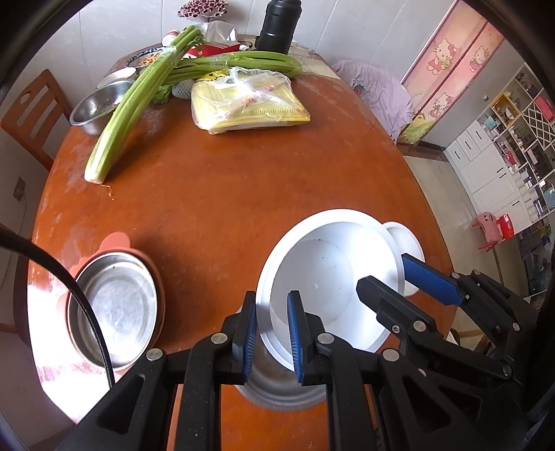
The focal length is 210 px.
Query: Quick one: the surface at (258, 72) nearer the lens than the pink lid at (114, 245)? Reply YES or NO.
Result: NO
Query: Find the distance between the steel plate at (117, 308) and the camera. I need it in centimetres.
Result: 18.9 cm
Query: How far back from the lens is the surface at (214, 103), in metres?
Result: 0.291 m
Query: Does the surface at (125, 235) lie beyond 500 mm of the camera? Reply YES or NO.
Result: NO
